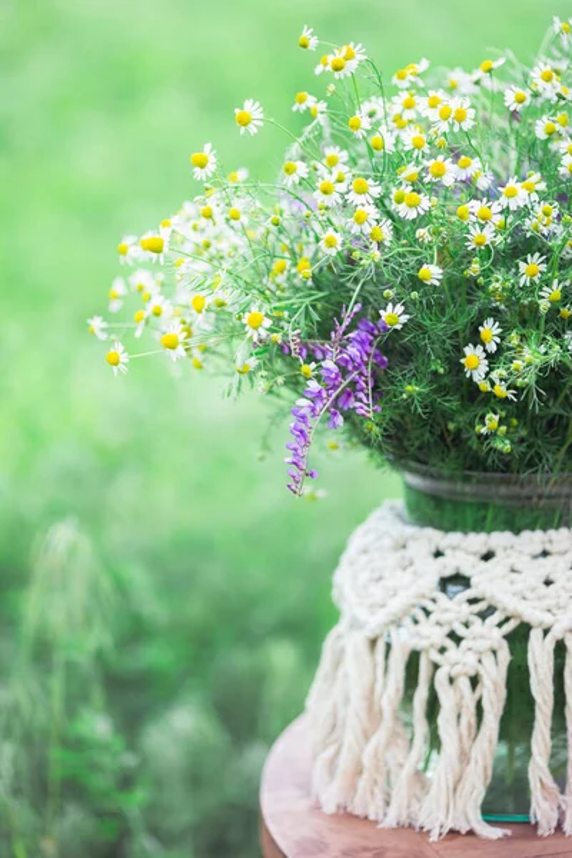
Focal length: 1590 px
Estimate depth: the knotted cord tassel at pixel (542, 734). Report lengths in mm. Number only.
925
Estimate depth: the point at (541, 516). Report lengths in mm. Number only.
953
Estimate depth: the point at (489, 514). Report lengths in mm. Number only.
954
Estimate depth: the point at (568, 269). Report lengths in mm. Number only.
880
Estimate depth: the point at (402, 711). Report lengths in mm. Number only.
983
